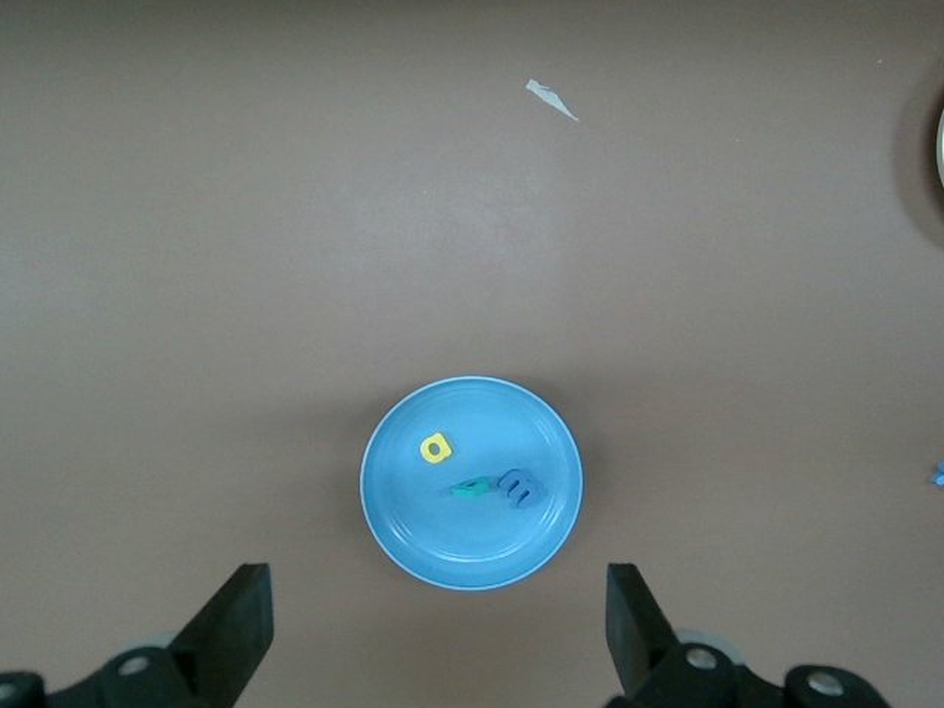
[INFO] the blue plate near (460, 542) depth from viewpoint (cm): 53.0
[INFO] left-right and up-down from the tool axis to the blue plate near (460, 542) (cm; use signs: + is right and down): (-0.5, 13.8)
